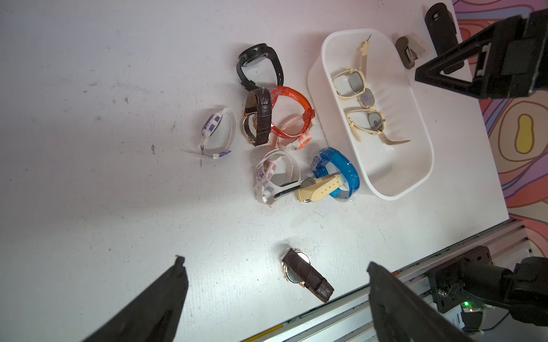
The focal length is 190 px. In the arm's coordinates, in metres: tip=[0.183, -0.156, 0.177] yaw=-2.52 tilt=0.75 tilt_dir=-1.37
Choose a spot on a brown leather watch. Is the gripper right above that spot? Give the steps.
Brown leather watch: pixel (307, 278)
Spot straight below the gripper: (228, 235)
Error right in the picture ≈ 0.086 m
Error up in the picture ≈ -0.043 m
Picture right, in the arm's axes = (cos(yaw), sin(yaw)) = (cos(-2.52), sin(-2.52)) = (-0.813, -0.582)
Picture up, in the arm's axes = (-sin(yaw), cos(yaw)) = (0.582, -0.813)
Move = error right × picture right + error up × picture up = 0.086 × (-0.813, -0.582) + (-0.043) × (0.582, -0.813) = (-0.095, -0.015) m
New position = tip + move = (0.183, -0.156) + (-0.095, -0.015) = (0.088, -0.171) m
Length of the move = √((-0.095)² + (-0.015)²) = 0.096 m
Lined up (within 0.02 m)? 0.096 ≥ 0.02, so no
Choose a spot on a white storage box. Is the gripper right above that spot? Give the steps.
White storage box: pixel (397, 171)
Spot straight below the gripper: (228, 235)
Error right in the picture ≈ 0.309 m
Error up in the picture ≈ 0.097 m
Picture right, in the arm's axes = (cos(yaw), sin(yaw)) = (cos(-2.52), sin(-2.52)) = (-0.813, -0.582)
Picture up, in the arm's axes = (-sin(yaw), cos(yaw)) = (0.582, -0.813)
Move = error right × picture right + error up × picture up = 0.309 × (-0.813, -0.582) + 0.097 × (0.582, -0.813) = (-0.195, -0.259) m
New position = tip + move = (0.183, -0.156) + (-0.195, -0.259) = (-0.012, -0.415) m
Length of the move = √((-0.195)² + (-0.259)²) = 0.324 m
Lined up (within 0.02 m)? 0.324 ≥ 0.02, so no
